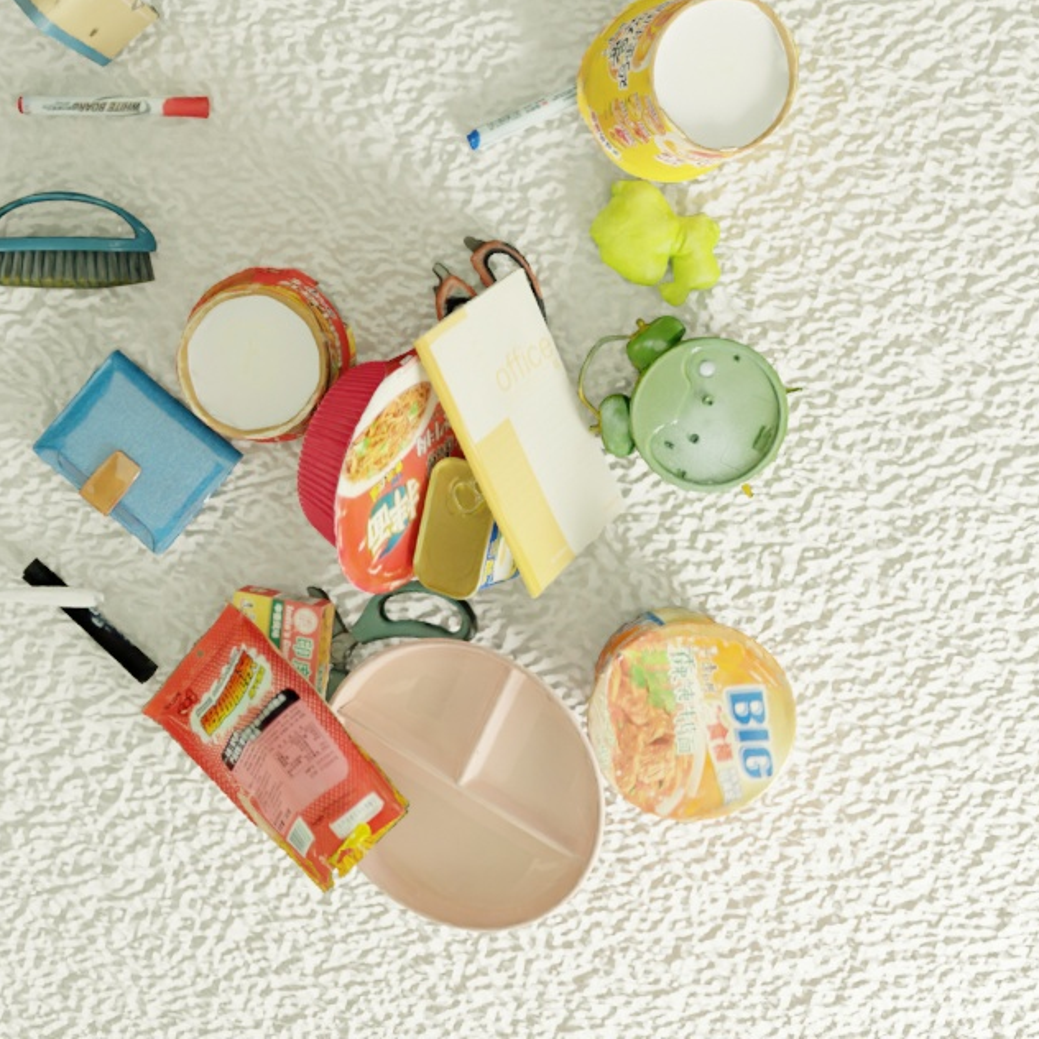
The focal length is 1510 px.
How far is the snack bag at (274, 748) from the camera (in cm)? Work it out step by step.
Edge pixels: (185, 655), (374, 844)
Actual size ~ 20.2 cm
Apparent size = sqrt((374 - 185)**2 + (844 - 655)**2) = 267 px
Distance = focal length * actual size / apparent size = 1510 * 20.2 / 267 = 114.2 cm
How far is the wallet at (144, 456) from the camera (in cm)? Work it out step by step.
Edge pixels: (72, 398), (203, 508)
Actual size ~ 13.3 cm
Apparent size = sqrt((203 - 72)**2 + (508 - 398)**2) = 171 px
Distance = focal length * actual size / apparent size = 1510 * 13.3 / 171 = 117.4 cm
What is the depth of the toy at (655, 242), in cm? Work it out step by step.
Edge pixels: (598, 212), (719, 278)
Actual size ~ 10.3 cm
Apparent size = sqrt((719 - 598)**2 + (278 - 212)**2) = 138 px
Distance = focal length * actual size / apparent size = 1510 * 10.3 / 138 = 112.7 cm
